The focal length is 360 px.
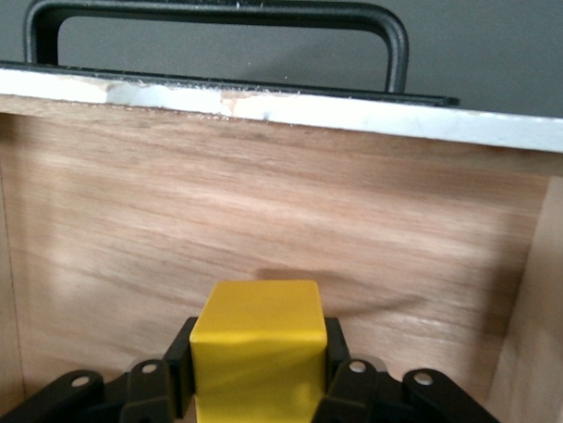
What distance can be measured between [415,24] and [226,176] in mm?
178

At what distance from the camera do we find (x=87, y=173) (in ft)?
0.669

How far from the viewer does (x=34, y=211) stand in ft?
0.714

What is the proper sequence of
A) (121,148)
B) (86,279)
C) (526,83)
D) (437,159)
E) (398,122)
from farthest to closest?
1. (526,83)
2. (86,279)
3. (121,148)
4. (437,159)
5. (398,122)

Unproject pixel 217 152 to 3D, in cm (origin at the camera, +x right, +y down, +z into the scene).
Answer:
(-3.3, -3.1, 18.7)

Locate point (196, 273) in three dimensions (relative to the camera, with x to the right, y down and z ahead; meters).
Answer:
(-0.050, 0.036, 0.208)

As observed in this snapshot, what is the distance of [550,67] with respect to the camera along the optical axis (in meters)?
0.243

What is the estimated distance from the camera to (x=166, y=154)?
0.192 meters

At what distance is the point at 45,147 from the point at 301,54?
0.604 ft

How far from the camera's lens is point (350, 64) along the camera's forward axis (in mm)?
265

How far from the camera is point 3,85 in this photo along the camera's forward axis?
12.6 centimetres

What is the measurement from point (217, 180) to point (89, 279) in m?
0.111

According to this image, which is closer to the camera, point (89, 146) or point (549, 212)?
point (549, 212)

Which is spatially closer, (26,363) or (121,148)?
(121,148)

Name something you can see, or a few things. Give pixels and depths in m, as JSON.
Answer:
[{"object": "yellow block", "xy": [258, 357], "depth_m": 0.127}, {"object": "handle", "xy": [215, 18], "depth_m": 0.141}]

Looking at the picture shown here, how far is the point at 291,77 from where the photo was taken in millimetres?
275

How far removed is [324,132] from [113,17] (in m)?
0.106

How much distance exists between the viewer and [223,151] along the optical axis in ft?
0.610
